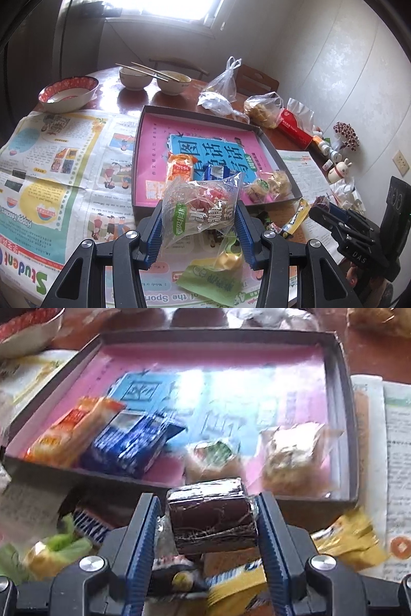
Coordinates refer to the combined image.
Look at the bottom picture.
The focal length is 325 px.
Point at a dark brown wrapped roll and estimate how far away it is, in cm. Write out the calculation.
Location: (212, 515)
Endpoints: (171, 525), (252, 510)
Apparent span = sqrt((252 - 171)**2 + (525 - 510)**2) = 82 px
Actual span ~ 2.8 cm
Depth = focal length * actual span / apparent span = 325 * 2.8 / 82 = 11.1 cm
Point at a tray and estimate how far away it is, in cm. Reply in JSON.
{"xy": [341, 418], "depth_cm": 25.9}
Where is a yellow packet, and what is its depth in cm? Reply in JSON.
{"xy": [239, 592], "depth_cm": 15.2}
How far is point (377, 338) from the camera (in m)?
0.40
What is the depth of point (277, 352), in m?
0.36
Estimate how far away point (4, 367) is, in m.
0.47
